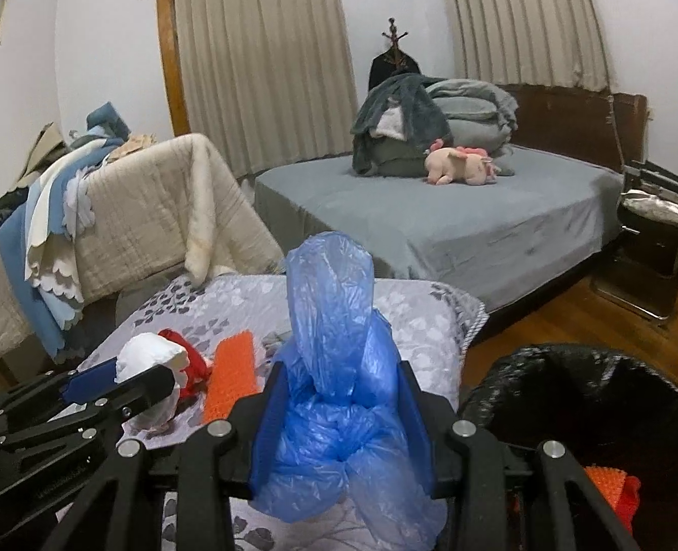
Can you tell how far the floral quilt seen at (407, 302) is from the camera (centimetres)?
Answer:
43.0 centimetres
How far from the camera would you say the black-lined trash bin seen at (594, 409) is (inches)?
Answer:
9.1 inches
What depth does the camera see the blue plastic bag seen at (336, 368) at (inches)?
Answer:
4.2 inches
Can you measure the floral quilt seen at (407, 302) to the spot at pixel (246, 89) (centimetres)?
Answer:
245.2 centimetres
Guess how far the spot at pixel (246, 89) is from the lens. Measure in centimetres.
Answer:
212.2 centimetres
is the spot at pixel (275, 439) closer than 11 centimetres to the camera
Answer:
yes
